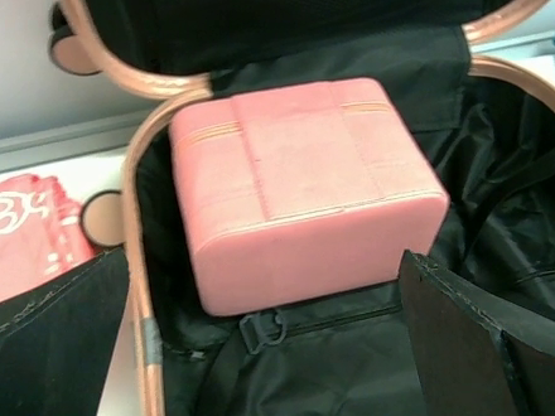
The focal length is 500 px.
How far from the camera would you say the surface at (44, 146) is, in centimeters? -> 53.5
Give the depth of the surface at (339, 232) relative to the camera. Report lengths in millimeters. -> 347
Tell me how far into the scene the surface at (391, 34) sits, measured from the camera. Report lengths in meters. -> 0.451
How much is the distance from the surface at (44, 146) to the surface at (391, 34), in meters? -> 0.378
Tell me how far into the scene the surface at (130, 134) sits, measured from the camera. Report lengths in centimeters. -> 54.8
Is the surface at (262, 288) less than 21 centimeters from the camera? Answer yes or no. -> No.
